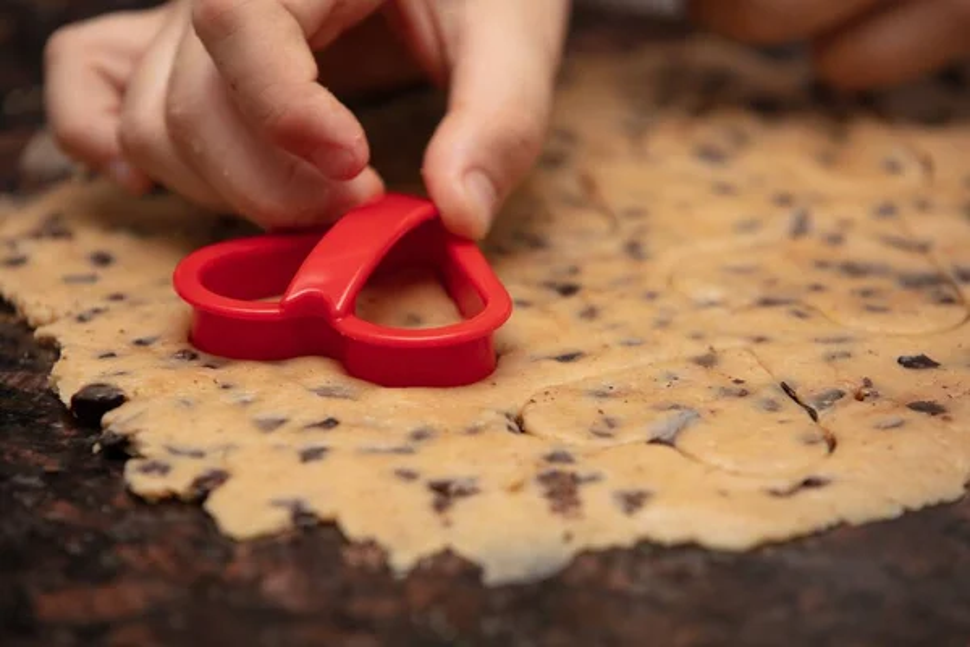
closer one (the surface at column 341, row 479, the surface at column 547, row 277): the surface at column 341, row 479
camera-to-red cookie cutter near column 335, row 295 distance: 31 cm
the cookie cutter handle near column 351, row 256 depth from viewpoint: 32 cm
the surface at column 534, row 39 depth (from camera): 36 cm
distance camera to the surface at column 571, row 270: 37 cm
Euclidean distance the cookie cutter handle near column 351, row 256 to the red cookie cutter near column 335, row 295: 1 cm
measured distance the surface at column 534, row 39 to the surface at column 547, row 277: 5 cm
